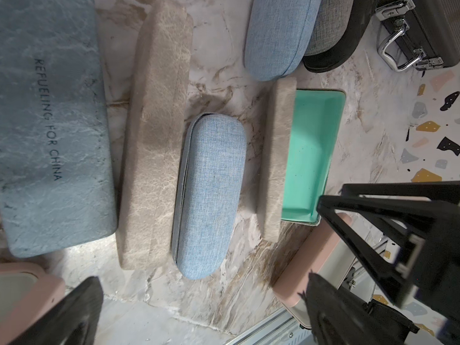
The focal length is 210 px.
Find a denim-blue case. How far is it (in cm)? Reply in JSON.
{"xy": [214, 153], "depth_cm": 18.7}
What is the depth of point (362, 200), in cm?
15.1
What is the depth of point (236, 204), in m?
0.215
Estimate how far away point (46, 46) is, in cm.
11.6
